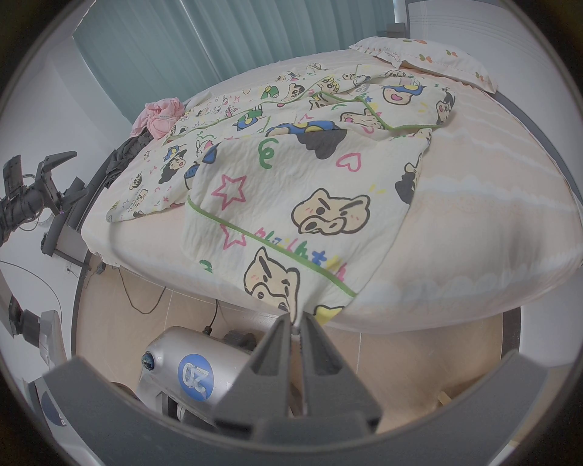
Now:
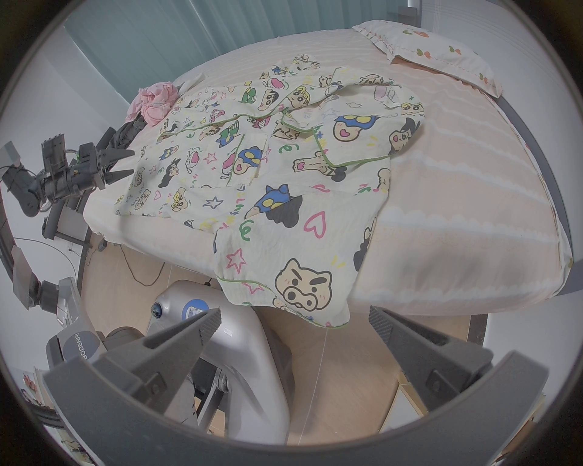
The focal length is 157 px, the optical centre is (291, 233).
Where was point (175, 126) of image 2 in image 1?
[183, 129]
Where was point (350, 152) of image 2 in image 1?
[404, 116]
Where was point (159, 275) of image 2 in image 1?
[158, 302]
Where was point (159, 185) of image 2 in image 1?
[160, 181]
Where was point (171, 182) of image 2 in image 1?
[175, 175]
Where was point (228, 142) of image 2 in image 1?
[250, 124]
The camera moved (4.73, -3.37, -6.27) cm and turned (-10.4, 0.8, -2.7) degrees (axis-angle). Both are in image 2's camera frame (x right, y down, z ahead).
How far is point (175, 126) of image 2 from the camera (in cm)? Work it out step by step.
Same point in image 1: (183, 129)
Lens distortion: too large to triangulate
Depth by eye ≈ 29.5 cm
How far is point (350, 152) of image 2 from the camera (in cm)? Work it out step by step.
Same point in image 1: (404, 116)
Lens distortion: too large to triangulate
Depth by eye ≈ 14.1 cm
